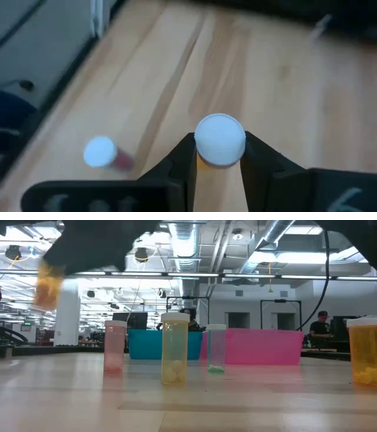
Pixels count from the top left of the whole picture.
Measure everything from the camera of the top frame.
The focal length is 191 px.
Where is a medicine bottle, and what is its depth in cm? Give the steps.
Location: (219, 140)
Endpoints: (219, 113), (219, 169)
Size in the image = 169 − 113 = 56 px
Actual size ≈ 3.0 cm
Depth = focal length × actual size ÷ size in the image = 191 × 3.0 ÷ 56 = 10.2 cm
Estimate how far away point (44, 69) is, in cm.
112.4
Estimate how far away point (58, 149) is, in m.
0.216
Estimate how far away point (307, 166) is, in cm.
20.8
